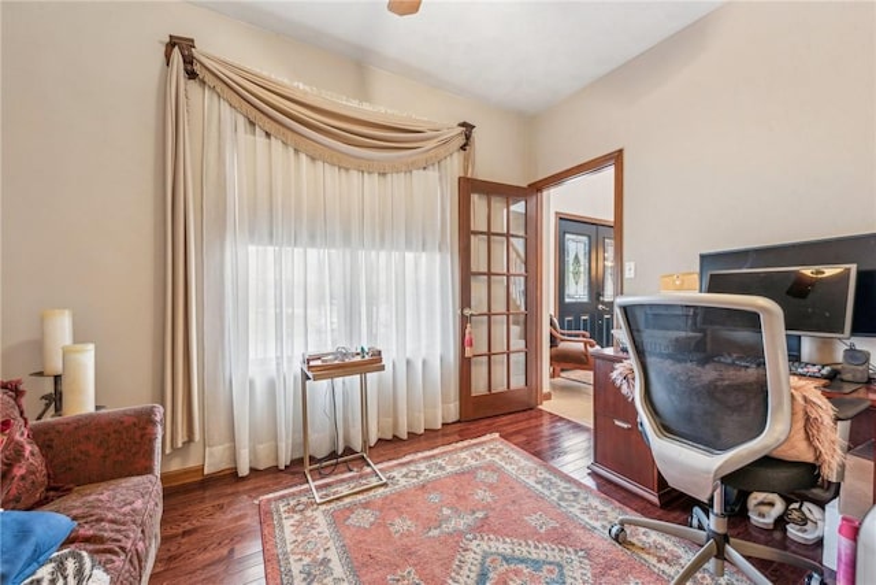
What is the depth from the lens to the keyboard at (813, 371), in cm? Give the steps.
Opposite edges: (789, 368), (838, 372)
True span across the view ≈ 21.2 cm
Apparent span = √((838 − 789)² + (372 − 368)²) = 49 px
Focal length ≈ 350 px
Distance from the camera = focal length × true span / apparent span = 350 × 21.2 / 49 = 151.4 cm
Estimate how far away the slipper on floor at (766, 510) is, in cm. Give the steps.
Opposite edges: (747, 508), (786, 508)
True span across the view ≈ 18.8 cm
Apparent span = 786 − 747 = 39 px
Distance from the camera = focal length × true span / apparent span = 350 × 18.8 / 39 = 168.7 cm
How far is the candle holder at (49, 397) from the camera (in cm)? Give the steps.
Opposite edges: (35, 371), (41, 419)
True span across the view ≈ 23.2 cm
Apparent span = √((41 − 35)² + (419 − 371)²) = 48 px
Distance from the camera = focal length × true span / apparent span = 350 × 23.2 / 48 = 169.2 cm
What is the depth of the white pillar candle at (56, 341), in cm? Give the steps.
Opposite edges: (57, 309), (58, 375)
True span across the view ≈ 31.0 cm
Apparent span = √((58 − 57)² + (375 − 309)²) = 66 px
Distance from the camera = focal length × true span / apparent span = 350 × 31.0 / 66 = 164.4 cm
